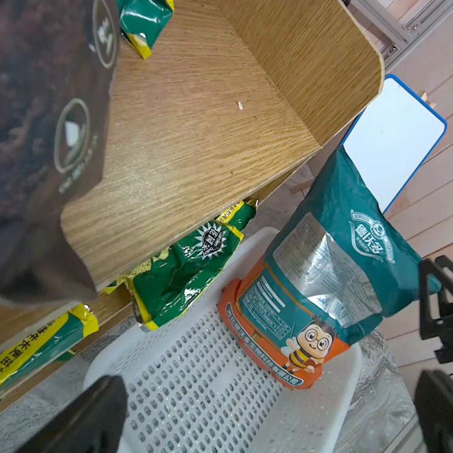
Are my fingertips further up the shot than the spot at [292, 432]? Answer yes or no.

Yes

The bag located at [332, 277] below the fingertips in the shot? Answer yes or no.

No

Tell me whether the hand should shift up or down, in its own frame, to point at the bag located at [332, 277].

Down

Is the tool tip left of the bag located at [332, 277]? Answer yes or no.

Yes

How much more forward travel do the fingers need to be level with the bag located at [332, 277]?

About 24.9cm

